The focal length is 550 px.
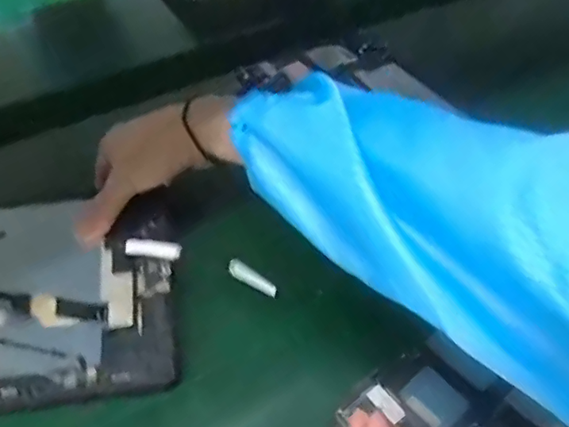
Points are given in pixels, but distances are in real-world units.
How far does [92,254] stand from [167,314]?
0.071 meters

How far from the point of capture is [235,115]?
330 millimetres

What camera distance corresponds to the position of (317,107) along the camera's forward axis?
0.302 meters

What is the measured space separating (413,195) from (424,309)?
54 mm

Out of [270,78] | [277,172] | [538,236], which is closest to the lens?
[538,236]

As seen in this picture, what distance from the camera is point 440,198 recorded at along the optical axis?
0.254 m

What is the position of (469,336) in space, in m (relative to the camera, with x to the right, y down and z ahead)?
(0.085, 0.057, 0.257)

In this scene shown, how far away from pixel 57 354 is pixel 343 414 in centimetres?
17.8

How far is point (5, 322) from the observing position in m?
0.350

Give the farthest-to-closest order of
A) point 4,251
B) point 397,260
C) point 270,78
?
point 270,78, point 4,251, point 397,260

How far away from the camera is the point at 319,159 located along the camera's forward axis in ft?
0.964

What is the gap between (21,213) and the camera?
40.4 centimetres

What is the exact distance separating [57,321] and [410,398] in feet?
0.731

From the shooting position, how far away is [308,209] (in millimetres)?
303

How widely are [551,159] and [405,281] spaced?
0.086 meters

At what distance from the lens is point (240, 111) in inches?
12.92

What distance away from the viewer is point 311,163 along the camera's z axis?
0.975 feet

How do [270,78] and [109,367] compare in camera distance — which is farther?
[270,78]

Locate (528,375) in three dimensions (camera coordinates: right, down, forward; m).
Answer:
(0.108, 0.072, 0.249)

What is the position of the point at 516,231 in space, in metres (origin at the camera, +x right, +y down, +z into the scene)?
(0.098, 0.008, 0.236)

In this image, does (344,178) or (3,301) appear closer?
(344,178)

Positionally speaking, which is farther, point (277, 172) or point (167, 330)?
point (167, 330)

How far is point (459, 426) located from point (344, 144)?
169mm
